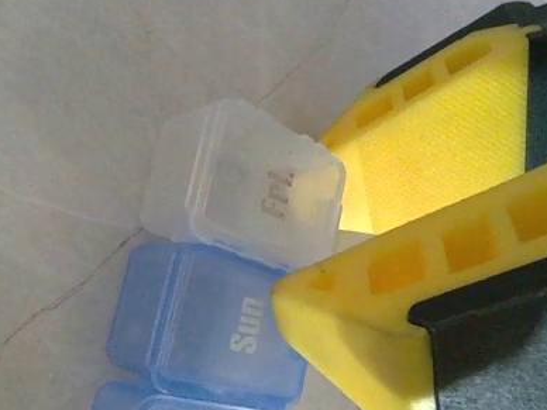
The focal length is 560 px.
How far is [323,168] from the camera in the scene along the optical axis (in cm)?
12.4

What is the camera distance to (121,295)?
112 mm

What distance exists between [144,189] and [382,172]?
0.188ft

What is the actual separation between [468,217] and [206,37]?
0.245ft

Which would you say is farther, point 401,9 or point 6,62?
point 401,9

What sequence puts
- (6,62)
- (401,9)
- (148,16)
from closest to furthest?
(6,62) → (148,16) → (401,9)

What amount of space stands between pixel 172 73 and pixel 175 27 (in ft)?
0.04

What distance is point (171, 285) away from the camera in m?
0.10

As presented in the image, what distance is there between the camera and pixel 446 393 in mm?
84

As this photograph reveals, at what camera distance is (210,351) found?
0.10 metres

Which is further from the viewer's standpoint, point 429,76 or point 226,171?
point 429,76

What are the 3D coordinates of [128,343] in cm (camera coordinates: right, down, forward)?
(-2.8, 2.7, 10.4)

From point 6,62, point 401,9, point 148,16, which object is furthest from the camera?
point 401,9

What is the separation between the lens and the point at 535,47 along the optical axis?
0.396 feet

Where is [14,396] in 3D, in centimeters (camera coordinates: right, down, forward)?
(-4.8, 3.6, 9.7)

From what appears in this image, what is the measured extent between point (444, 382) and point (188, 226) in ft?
0.17

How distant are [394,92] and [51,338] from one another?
0.316 feet

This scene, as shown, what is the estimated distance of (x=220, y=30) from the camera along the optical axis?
135mm

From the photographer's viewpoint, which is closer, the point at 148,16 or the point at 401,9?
the point at 148,16

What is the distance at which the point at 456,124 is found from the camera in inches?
5.12

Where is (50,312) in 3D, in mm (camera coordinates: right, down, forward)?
(-43, 21, 103)

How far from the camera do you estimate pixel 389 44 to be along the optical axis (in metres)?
0.18
